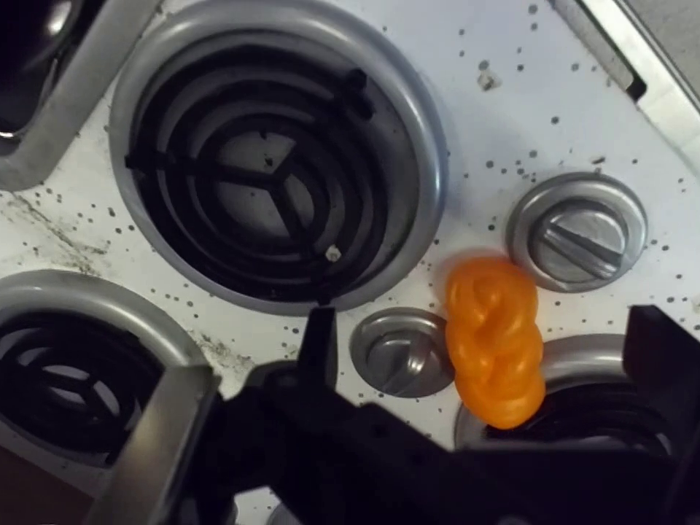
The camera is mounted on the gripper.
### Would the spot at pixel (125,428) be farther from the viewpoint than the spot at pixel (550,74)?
yes

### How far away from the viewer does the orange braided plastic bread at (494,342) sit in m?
Around 0.210 metres.

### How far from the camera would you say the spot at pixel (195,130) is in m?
Around 0.212 metres.

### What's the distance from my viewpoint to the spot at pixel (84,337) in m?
Maybe 0.277 metres.

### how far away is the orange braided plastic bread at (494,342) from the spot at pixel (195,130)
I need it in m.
Around 0.143 metres, point to point.

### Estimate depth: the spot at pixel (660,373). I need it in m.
0.136 metres, roughly.

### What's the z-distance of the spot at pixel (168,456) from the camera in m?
Maybe 0.092 metres.

